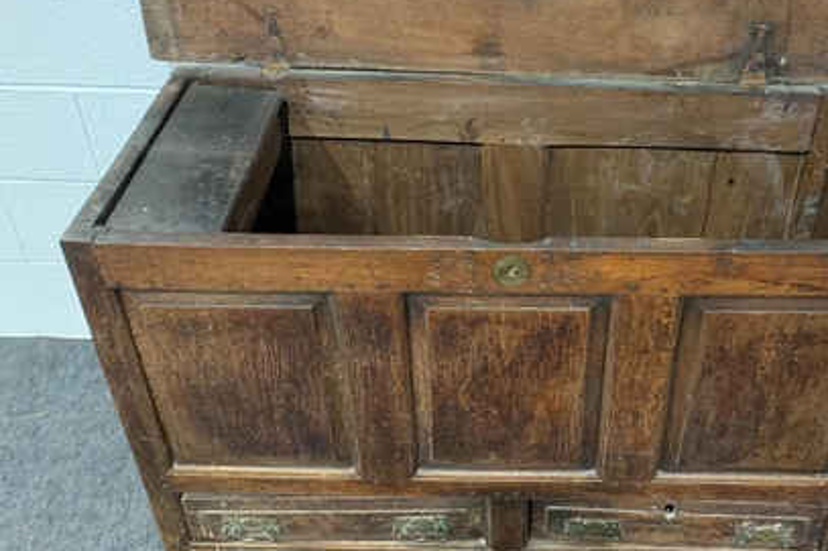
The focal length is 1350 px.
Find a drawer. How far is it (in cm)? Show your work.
Position in the image: (334, 523)
Edges: (188, 521), (483, 523)
Size in the image = sqrt((483 - 188)**2 + (523 - 521)**2) = 295 px
Real size ~ 45.7 cm
Depth = focal length * real size / size in the image = 1350 * 45.7 / 295 = 209.1 cm
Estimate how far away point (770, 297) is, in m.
1.85
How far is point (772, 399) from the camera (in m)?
1.93
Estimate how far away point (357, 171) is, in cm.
234.8
